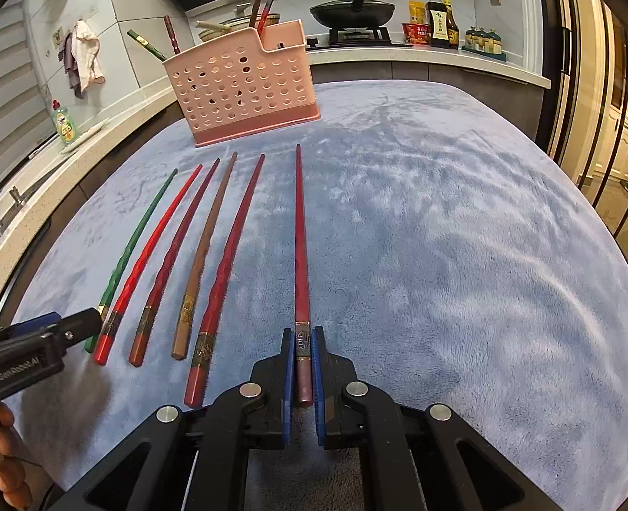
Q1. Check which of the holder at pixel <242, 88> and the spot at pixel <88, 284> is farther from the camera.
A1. holder at pixel <242, 88>

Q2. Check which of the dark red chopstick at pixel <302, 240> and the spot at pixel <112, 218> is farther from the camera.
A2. spot at pixel <112, 218>

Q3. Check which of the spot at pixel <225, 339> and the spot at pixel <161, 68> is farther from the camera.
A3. spot at pixel <161, 68>

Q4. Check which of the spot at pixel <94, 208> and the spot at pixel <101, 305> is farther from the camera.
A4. spot at pixel <94, 208>

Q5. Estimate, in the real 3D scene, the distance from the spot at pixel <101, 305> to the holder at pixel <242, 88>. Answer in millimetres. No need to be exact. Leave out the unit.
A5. 287

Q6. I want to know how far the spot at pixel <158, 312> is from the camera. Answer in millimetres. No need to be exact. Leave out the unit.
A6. 149

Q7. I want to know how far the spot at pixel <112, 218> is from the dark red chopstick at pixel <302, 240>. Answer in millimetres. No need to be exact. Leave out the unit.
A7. 254

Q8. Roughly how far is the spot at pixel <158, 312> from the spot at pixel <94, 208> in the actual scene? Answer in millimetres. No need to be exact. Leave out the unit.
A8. 293

